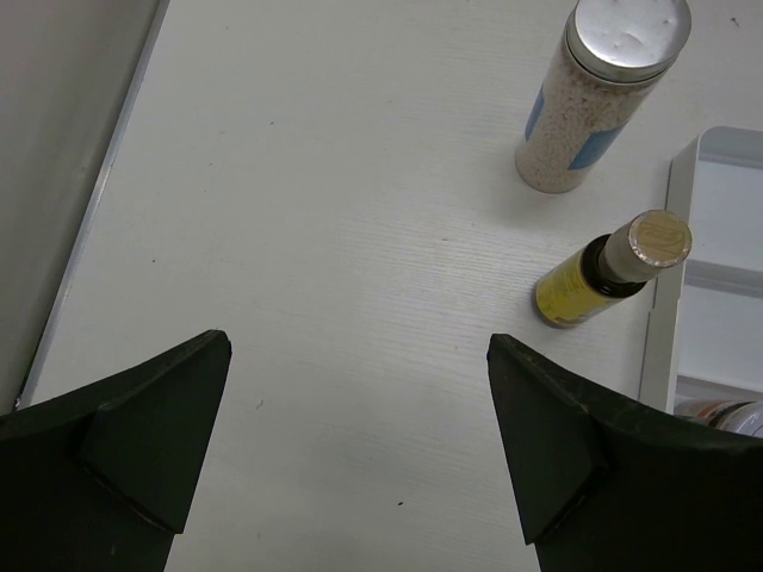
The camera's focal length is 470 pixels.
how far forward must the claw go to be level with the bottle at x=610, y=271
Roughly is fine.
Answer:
7 cm
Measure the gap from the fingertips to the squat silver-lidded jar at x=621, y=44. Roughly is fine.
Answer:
21 cm
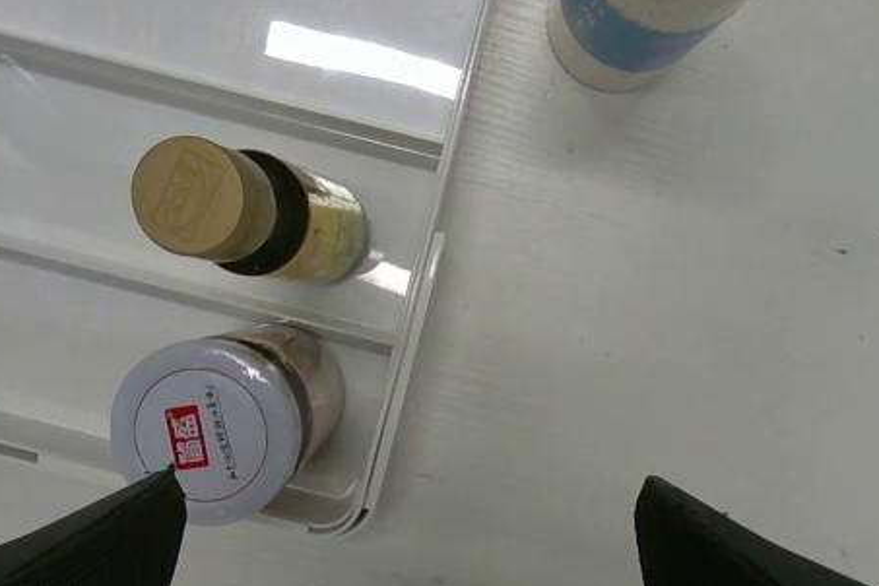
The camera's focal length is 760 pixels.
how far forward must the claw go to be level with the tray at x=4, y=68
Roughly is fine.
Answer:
23 cm
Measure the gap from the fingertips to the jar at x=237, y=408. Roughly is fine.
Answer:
11 cm
